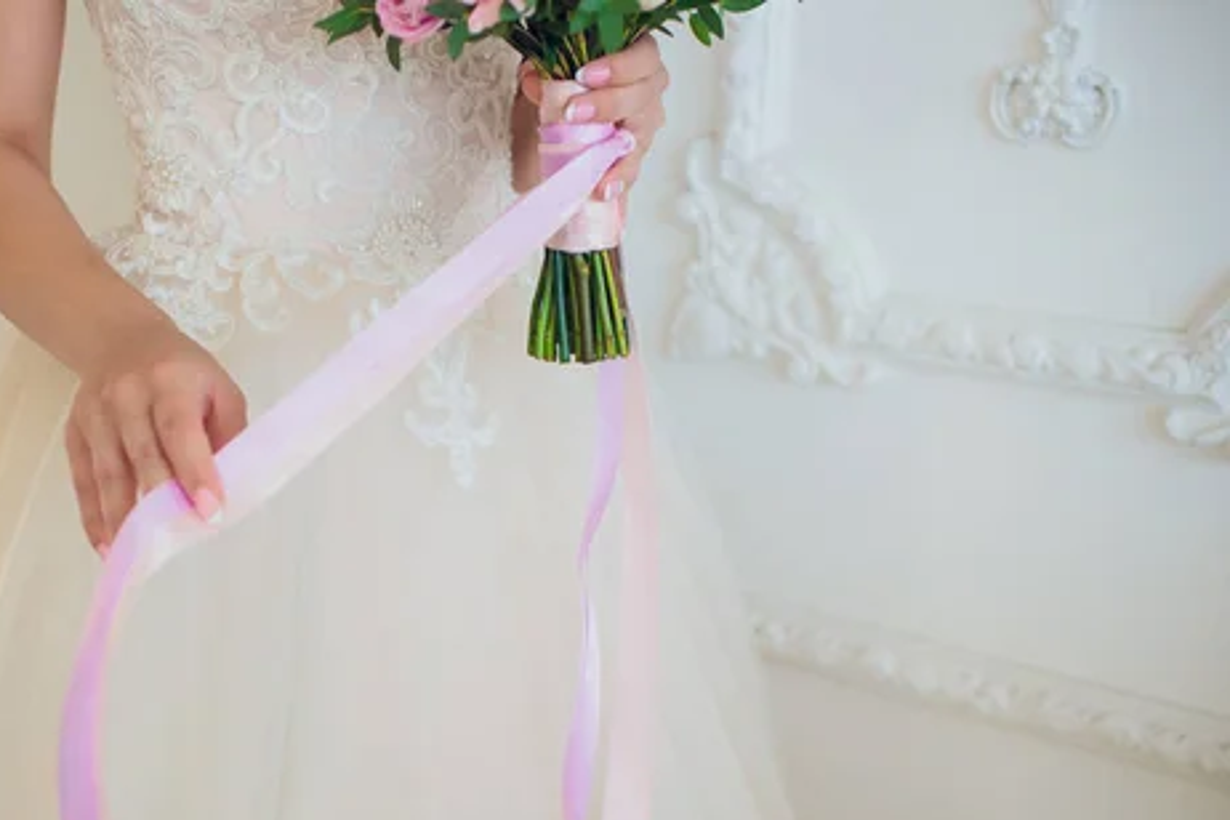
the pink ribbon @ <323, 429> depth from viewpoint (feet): 5.4
